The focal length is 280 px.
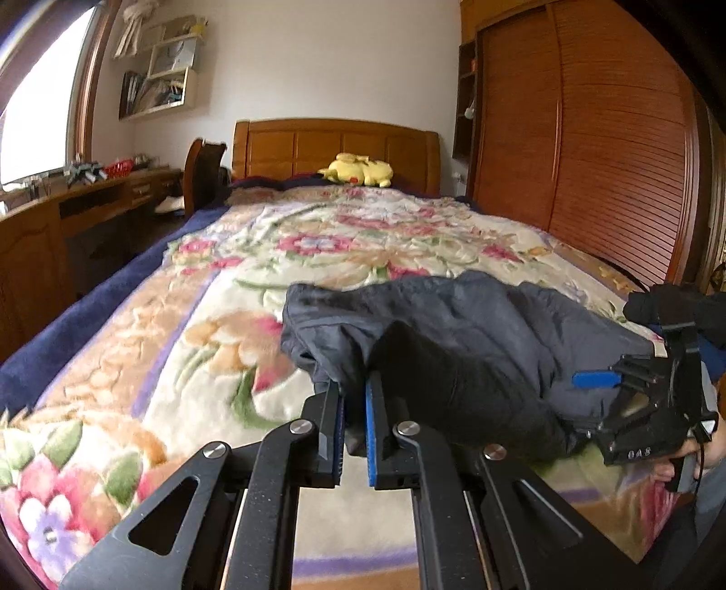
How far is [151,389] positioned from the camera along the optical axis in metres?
0.220

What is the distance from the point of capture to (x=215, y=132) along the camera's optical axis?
145.3 centimetres

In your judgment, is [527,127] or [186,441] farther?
[527,127]

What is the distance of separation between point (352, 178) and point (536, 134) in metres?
1.060

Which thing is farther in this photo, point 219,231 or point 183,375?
point 219,231

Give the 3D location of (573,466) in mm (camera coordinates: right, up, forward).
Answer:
(195, -143, 164)

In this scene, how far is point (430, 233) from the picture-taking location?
85.4 centimetres

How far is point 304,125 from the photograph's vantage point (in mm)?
1521

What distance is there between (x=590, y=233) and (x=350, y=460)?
119.6cm

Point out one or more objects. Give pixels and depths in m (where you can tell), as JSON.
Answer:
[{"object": "wooden headboard", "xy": [336, 145], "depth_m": 1.610}, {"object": "floral blanket", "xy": [136, 363], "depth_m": 0.248}, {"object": "dark garment", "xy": [472, 345]}]

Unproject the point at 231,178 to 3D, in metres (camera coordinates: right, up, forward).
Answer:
(-0.802, 0.820, 1.542)

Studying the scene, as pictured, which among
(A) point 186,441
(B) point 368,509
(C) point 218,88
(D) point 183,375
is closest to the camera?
(B) point 368,509

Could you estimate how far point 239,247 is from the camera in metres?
0.630

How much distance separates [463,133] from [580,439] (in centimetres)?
209.8

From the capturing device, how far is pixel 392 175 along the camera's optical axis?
62.03 inches

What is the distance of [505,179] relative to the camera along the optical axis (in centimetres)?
129.2

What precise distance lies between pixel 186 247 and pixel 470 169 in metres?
1.656

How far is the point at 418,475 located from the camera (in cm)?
6.2
